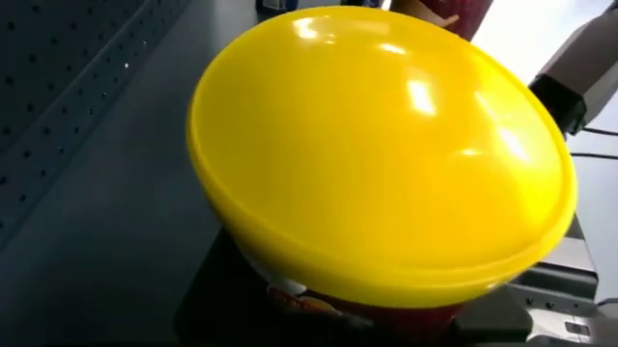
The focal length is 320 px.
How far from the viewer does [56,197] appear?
25.9 cm

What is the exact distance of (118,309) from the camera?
0.22 m

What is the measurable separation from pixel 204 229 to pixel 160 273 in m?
0.04

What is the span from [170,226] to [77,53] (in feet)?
0.56

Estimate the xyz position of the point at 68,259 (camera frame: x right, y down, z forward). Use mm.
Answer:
(-177, 60, 232)

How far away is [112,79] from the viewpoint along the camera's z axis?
31.8cm

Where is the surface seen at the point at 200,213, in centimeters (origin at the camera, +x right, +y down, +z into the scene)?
(-9.2, 3.0, 26.9)

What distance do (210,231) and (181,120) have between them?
0.14 metres

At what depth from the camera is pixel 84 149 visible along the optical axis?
289mm

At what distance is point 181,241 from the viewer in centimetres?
25.2

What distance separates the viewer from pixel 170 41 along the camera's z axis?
0.42 m

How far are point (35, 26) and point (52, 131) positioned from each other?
77mm

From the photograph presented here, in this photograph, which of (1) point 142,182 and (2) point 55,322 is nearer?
(2) point 55,322

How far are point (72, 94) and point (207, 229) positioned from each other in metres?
0.17

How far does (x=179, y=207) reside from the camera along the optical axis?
270 mm

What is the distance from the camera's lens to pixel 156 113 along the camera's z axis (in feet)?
1.10

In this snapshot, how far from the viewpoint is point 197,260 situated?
245mm

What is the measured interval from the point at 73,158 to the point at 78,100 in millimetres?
51

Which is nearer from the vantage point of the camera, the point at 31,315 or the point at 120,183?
the point at 31,315

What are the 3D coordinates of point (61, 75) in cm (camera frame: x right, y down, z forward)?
(-20.1, -8.4, 25.5)

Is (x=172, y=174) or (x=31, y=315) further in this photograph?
(x=172, y=174)
